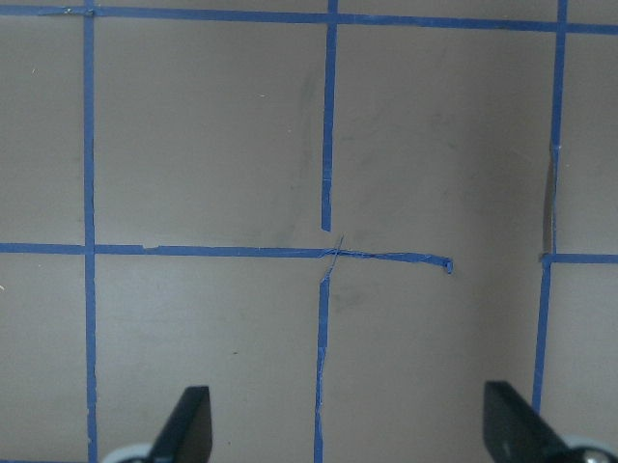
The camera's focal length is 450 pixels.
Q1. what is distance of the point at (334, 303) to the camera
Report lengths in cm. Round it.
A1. ~47 centimetres

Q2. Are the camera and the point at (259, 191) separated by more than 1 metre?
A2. no

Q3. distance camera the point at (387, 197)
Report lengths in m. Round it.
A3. ~0.47 metres

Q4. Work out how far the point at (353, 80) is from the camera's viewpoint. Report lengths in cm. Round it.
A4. ~45 centimetres

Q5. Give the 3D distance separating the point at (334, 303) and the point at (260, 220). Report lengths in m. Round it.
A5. ~0.12 metres

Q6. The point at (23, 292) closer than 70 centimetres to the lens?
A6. yes

